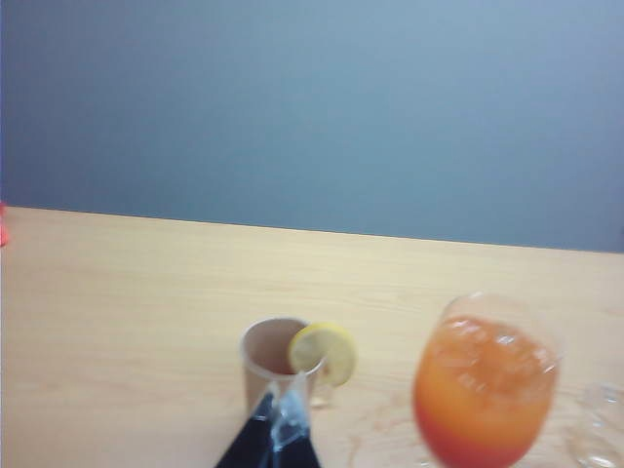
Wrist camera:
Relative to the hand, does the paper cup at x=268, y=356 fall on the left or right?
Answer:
left
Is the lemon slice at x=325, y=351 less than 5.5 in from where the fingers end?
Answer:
no
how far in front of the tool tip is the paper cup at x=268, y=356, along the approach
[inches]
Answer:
9.4
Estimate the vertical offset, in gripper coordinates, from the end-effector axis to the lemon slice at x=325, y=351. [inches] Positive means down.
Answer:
7.3
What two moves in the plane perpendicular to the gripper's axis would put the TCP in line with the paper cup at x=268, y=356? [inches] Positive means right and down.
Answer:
-1.6, 8.5
